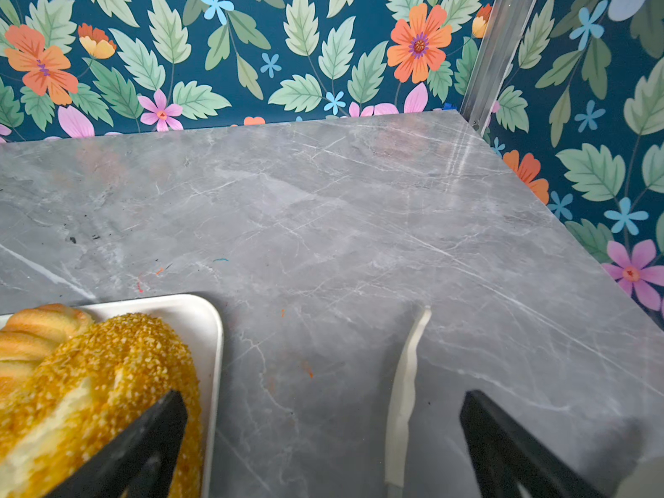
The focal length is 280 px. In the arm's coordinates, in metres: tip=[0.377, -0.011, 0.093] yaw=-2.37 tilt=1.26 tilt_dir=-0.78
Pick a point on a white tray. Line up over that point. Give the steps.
White tray: pixel (189, 312)
Going straight down, the gripper lands at: (324, 459)
Error right in the image: about -0.094 m
Error up in the image: about 0.079 m
Image right, in the arm's axes = (cos(yaw), sin(yaw)) = (cos(-2.37), sin(-2.37)) = (-0.717, -0.697)
Image up, in the arm's axes = (-sin(yaw), cos(yaw)) = (0.697, -0.717)
Move = error right * image right + error up * image up = -0.094 * (-0.717, -0.697) + 0.079 * (0.697, -0.717) = (0.122, 0.009) m
New position = tip + move = (0.377, -0.011) + (0.122, 0.009) = (0.499, -0.002) m
Length of the move = sqrt(0.122^2 + 0.009^2) = 0.122 m
Already lined up (within 0.02 m)? 0.122 >= 0.02, so no
